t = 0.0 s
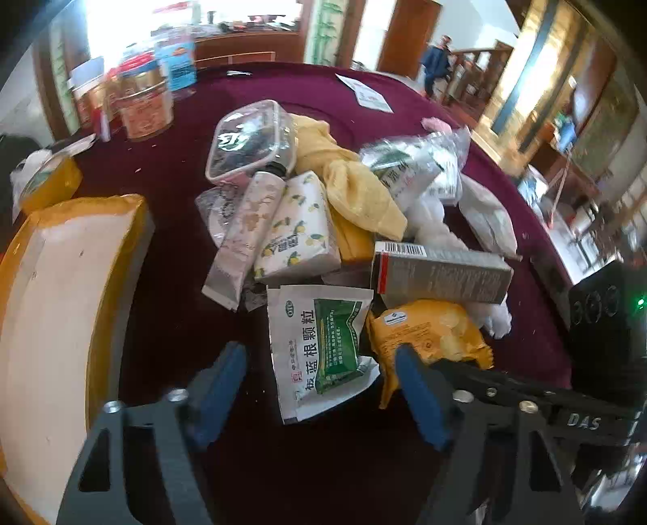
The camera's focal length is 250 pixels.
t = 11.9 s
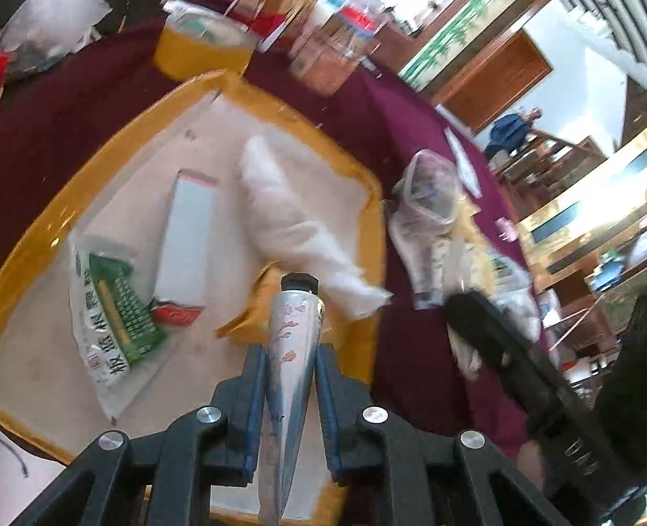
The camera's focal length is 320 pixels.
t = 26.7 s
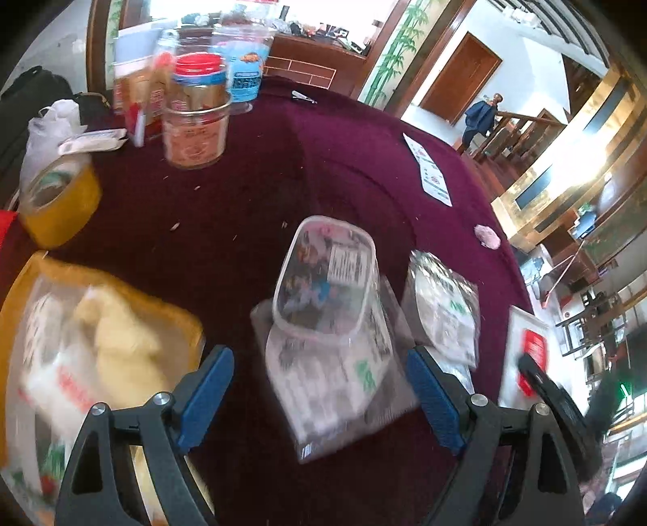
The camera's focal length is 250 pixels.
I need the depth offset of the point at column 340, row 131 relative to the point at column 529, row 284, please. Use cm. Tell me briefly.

Roughly -123.3 cm.

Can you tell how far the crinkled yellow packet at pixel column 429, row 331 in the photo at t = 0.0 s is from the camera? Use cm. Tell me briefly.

I'd say 13.5 cm.

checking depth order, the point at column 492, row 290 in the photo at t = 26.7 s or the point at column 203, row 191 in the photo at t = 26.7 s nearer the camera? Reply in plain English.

the point at column 203, row 191 in the photo at t = 26.7 s

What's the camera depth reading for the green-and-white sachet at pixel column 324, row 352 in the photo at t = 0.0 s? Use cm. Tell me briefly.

The depth is 13.6 cm.

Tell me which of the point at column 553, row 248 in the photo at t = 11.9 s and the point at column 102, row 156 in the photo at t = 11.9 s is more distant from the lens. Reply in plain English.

the point at column 553, row 248 in the photo at t = 11.9 s

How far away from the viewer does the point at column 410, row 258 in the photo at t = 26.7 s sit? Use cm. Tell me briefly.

I'd estimate 29.1 cm.

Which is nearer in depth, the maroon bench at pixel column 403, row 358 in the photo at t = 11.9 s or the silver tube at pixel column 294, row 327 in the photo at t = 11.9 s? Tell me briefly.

the silver tube

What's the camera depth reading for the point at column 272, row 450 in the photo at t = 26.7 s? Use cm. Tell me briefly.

About 14.9 cm from the camera.

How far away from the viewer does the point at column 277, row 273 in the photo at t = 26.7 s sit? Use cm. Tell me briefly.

The depth is 22.3 cm.

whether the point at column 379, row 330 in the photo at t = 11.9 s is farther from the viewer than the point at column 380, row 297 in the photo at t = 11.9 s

Yes.

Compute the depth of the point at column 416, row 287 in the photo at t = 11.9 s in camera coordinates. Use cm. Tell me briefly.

31.8 cm.

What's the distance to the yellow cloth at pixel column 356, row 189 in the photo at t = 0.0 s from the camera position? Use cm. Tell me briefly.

17.1 cm from the camera.

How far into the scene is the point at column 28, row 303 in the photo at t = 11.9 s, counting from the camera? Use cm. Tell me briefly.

Depth: 10.8 cm.

